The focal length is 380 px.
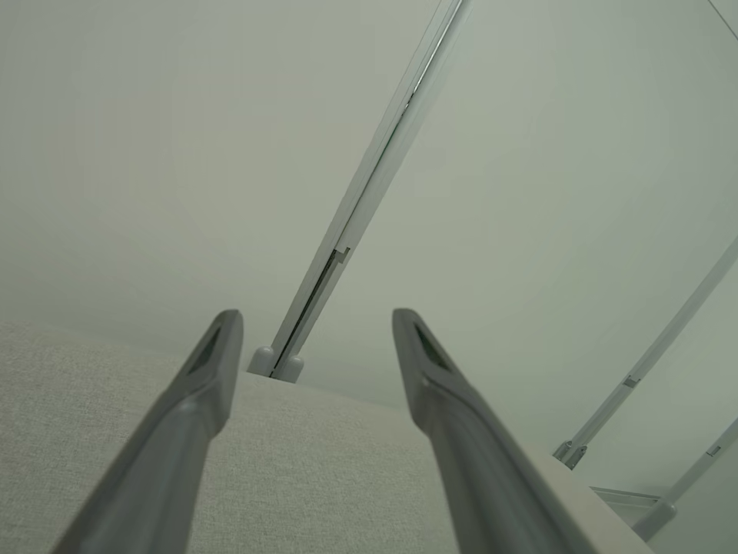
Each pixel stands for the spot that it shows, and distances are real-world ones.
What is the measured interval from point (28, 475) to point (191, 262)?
0.495 m

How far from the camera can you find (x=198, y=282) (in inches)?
26.74

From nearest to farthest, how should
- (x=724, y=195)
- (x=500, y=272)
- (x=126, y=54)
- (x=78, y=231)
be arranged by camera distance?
(x=126, y=54) → (x=78, y=231) → (x=500, y=272) → (x=724, y=195)

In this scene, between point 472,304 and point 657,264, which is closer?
point 472,304

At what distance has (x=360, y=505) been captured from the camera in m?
0.328

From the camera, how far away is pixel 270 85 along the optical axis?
0.606 meters

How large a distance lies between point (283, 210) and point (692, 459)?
5.888 ft

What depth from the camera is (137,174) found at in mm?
582

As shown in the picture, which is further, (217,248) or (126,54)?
(217,248)

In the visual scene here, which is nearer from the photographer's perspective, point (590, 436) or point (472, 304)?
point (472, 304)

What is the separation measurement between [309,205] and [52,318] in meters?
0.511

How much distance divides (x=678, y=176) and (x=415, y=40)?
2.395 ft

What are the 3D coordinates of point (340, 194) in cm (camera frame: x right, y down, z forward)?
(-5.3, -15.4, 71.2)

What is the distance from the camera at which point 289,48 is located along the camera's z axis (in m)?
0.596

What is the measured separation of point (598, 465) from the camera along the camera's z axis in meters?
1.298

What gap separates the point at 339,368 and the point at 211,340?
798 millimetres

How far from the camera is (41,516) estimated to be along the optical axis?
18.8cm

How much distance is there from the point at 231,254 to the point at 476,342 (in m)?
0.621

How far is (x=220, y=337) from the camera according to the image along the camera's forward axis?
86 millimetres

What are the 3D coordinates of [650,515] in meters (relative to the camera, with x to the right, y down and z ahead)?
(1.076, 0.909, 1.458)

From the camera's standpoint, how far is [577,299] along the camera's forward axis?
1001mm

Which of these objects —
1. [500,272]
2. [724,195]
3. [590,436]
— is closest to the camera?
[500,272]

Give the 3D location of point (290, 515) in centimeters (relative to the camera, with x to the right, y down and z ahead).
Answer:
(-6.1, 18.8, 28.1)
